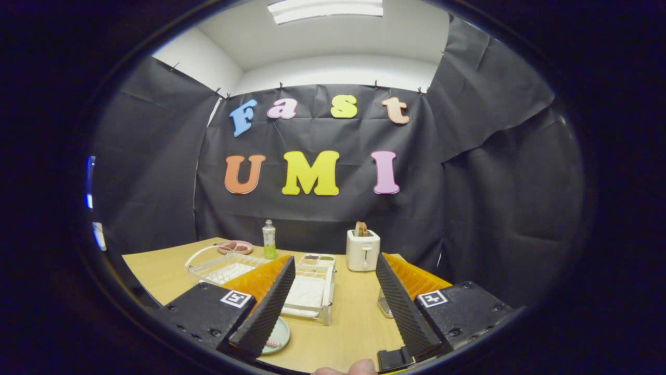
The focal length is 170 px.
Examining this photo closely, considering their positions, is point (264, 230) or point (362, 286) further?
point (264, 230)

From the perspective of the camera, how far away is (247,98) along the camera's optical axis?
1033 millimetres

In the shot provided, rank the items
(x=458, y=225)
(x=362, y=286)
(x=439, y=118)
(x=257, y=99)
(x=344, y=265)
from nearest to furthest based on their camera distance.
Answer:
1. (x=362, y=286)
2. (x=344, y=265)
3. (x=458, y=225)
4. (x=439, y=118)
5. (x=257, y=99)

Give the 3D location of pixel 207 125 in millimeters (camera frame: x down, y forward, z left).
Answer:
(-629, 956, 1078)

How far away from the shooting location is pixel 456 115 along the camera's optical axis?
2.244 feet

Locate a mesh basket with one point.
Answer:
[384,304]

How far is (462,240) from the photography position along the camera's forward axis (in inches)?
26.93

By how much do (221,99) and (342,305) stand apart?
5.989ft

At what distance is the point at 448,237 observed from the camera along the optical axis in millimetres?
830

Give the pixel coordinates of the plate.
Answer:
(278, 336)

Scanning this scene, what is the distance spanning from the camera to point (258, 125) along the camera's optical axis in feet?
3.298

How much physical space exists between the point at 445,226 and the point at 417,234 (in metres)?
0.203

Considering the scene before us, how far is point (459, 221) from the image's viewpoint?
0.740 m

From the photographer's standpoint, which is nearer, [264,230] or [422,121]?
[264,230]

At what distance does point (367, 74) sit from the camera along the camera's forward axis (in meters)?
1.099

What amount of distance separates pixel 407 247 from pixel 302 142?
3.258 feet

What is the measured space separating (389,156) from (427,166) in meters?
0.264

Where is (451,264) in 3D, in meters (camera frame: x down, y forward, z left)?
(0.492, 0.726, -0.676)

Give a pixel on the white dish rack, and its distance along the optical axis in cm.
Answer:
[307,294], 37.3 cm

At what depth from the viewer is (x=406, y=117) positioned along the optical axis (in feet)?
3.345
